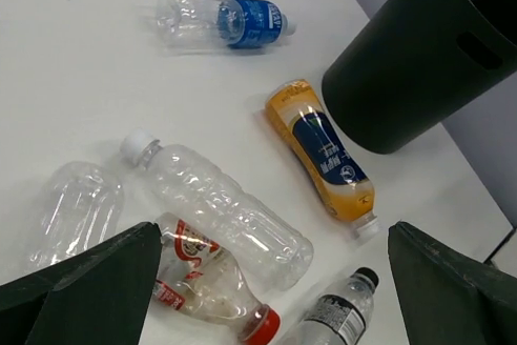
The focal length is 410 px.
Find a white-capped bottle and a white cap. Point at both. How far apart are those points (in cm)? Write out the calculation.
White-capped bottle: at (192, 187), depth ≈ 38.1 cm
White cap: at (133, 145), depth ≈ 38.3 cm
Difference across the image ≈ 6.8 cm
Depth difference = 38.3 - 38.1 = 0.2 cm
Straight-line distance = √(difference across the image² + depth difference²) = √(6.8² + 0.2²) = 6.8 cm
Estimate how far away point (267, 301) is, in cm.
42.6
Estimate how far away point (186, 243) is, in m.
0.349
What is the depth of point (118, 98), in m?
0.438
